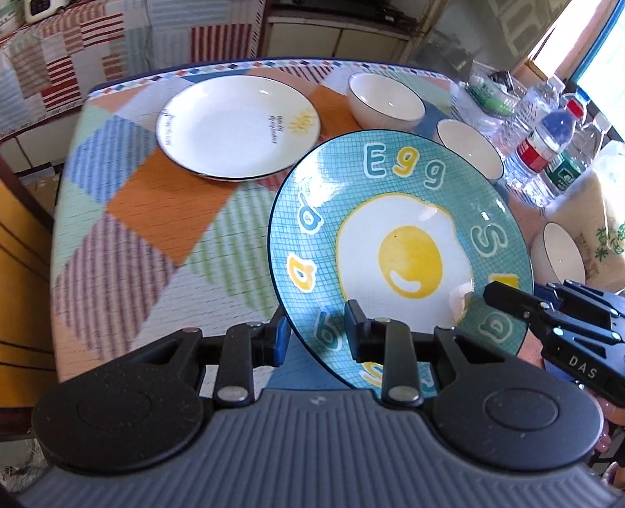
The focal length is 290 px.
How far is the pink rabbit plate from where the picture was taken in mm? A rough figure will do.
not found

Check whether the camera can see a white sun plate. Reply YES or NO.
YES

Point to the table.
x=163, y=203

Are the camera and pixel x=356, y=84 more than 720 millimeters apart? Reply YES or NO.
NO

What's the depth of the teal egg plate at x=398, y=242 in this frame in mm? A rough figure will do.
~196 millimeters

Check whether the distance from the camera to pixel x=413, y=174 is below 170 millimeters. Reply YES or NO.
NO

